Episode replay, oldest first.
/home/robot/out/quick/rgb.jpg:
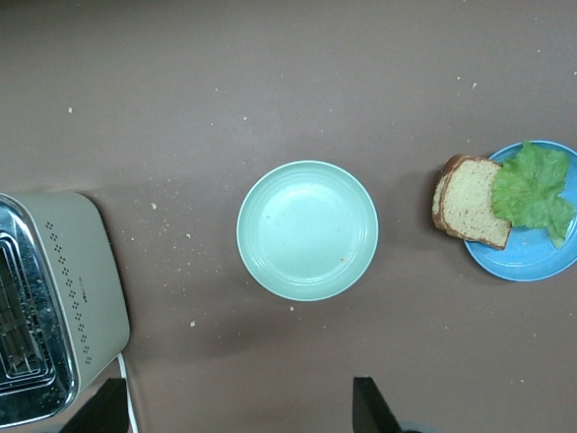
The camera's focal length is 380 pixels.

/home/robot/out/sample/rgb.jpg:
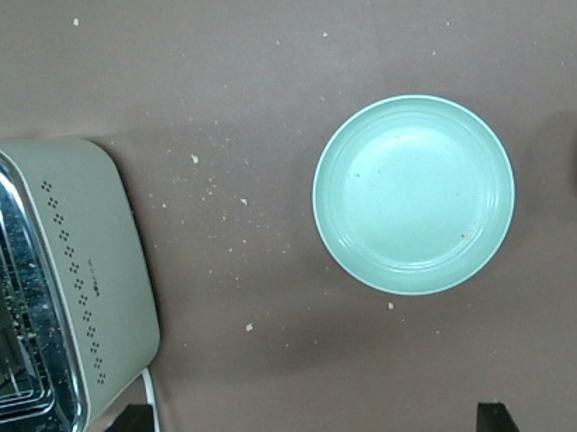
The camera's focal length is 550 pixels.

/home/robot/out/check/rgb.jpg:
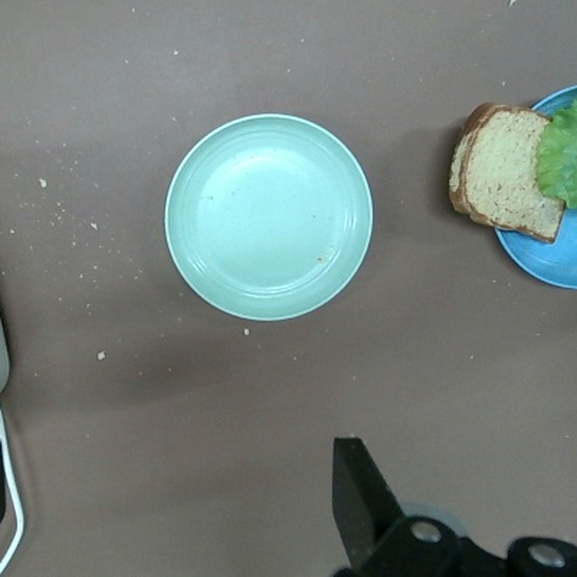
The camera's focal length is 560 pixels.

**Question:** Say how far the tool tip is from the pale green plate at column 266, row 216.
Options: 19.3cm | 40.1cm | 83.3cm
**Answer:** 40.1cm

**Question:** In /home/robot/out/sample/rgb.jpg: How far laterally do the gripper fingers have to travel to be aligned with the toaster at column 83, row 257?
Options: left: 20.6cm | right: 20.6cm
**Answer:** left: 20.6cm

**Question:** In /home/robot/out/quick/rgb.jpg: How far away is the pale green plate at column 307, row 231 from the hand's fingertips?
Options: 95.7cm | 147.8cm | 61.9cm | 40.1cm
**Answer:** 40.1cm

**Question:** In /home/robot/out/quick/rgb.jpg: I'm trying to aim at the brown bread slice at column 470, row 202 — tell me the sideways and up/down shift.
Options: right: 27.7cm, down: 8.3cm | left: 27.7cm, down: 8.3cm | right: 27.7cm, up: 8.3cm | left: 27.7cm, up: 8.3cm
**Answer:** right: 27.7cm, up: 8.3cm

